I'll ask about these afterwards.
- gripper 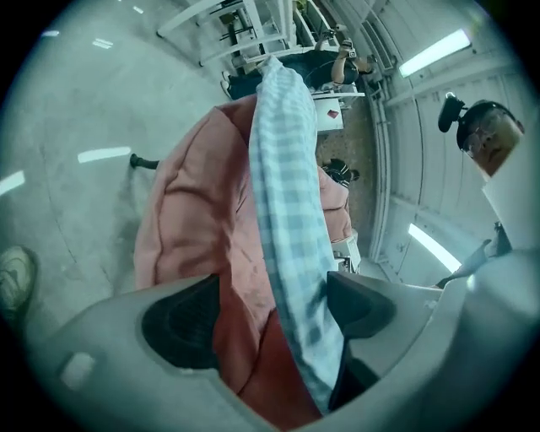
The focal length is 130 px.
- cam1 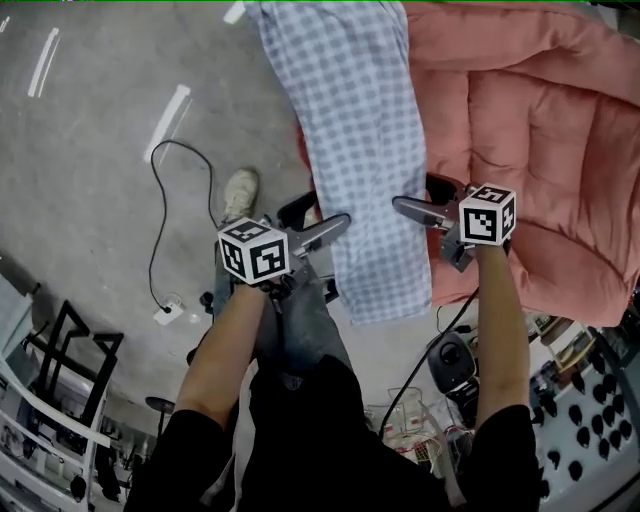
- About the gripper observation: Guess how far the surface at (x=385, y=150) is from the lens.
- About 1.93 m
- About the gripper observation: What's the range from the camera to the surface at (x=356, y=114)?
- About 2.05 m
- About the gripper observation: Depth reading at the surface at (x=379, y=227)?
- About 2.59 m
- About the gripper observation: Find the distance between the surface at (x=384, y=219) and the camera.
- About 2.42 m
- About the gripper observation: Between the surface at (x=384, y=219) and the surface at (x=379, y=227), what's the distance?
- About 0.26 m
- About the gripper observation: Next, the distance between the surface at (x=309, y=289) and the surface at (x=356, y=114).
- About 3.42 m
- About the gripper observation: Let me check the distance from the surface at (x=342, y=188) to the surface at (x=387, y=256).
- About 3.59 m
